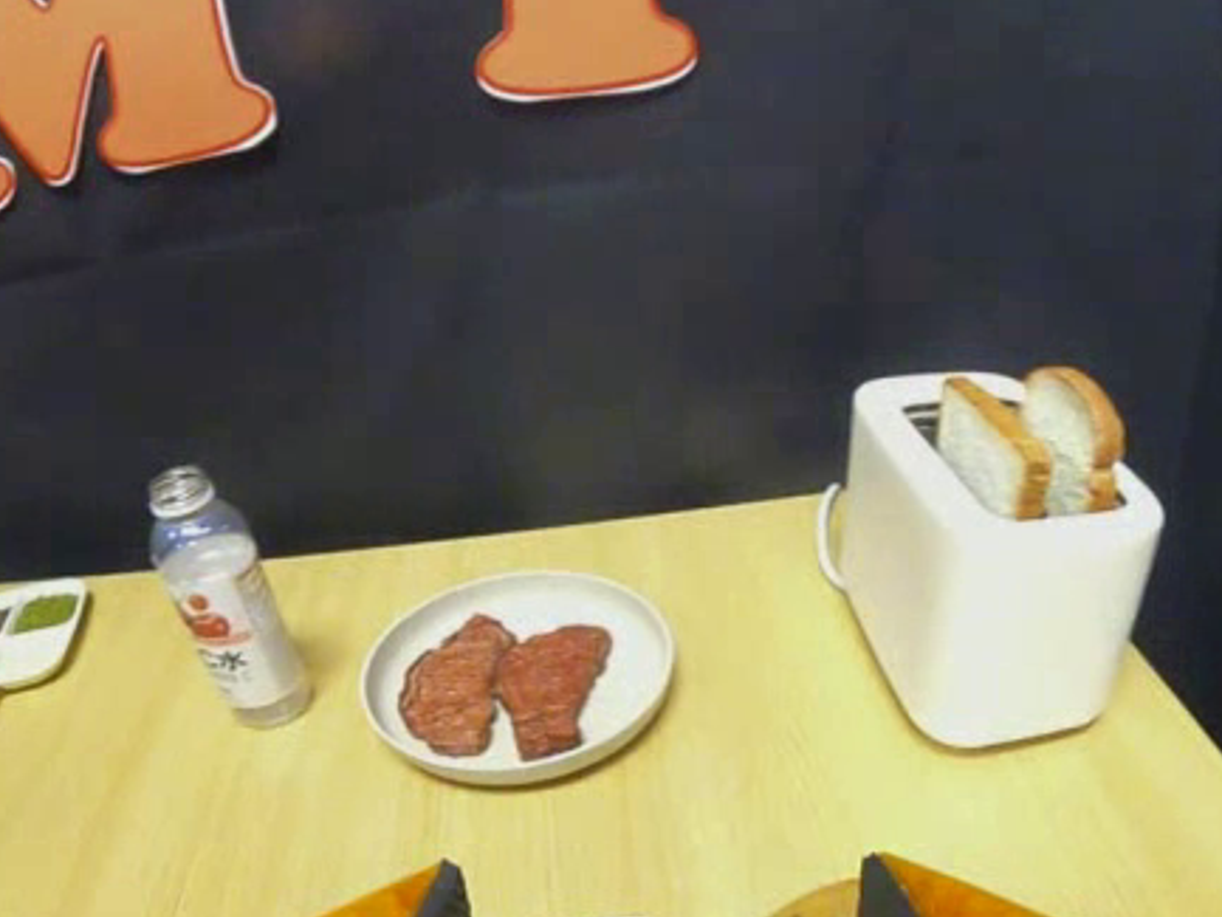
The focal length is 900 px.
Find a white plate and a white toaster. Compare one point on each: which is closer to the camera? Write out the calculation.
White plate: at (531, 596), depth ≈ 62.0 cm
White toaster: at (994, 596), depth ≈ 40.3 cm
Depths: 40.3 < 62.0
Closer to the camera: white toaster
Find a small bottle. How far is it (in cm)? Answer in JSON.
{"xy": [204, 548], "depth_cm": 47.9}
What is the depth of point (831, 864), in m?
0.40
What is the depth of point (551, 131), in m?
0.62
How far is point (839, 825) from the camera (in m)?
0.42
